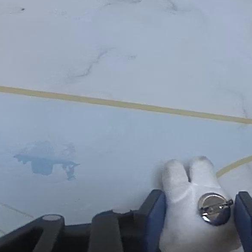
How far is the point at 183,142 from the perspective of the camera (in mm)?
194

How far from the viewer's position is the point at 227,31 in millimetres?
237

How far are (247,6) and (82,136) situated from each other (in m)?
0.185

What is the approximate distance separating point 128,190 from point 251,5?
197 millimetres

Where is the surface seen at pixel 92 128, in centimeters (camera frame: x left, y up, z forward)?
(2.0, -0.1, 18.7)

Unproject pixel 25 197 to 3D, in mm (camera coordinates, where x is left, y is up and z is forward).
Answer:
(56, -38, 165)

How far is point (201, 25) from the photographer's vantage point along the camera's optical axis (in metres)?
0.233

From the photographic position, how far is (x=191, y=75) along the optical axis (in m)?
0.214

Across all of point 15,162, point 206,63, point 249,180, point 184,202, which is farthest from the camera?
point 206,63

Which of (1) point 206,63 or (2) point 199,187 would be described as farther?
(1) point 206,63

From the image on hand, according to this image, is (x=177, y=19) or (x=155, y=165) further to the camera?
(x=177, y=19)

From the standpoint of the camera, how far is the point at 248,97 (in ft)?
0.711

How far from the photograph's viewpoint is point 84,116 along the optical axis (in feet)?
0.620

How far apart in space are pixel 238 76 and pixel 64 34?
0.127 m

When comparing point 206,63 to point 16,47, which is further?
point 206,63

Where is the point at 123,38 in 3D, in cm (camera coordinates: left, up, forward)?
(0.3, 6.0, 21.5)

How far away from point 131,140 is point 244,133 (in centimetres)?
7.7

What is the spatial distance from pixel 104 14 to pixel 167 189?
131 mm

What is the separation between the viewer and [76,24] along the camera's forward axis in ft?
0.697

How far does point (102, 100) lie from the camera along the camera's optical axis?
0.195 metres

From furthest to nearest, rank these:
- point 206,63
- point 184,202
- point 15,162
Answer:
point 206,63
point 15,162
point 184,202

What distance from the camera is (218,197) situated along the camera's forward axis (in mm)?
146

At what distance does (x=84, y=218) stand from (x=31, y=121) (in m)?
0.062
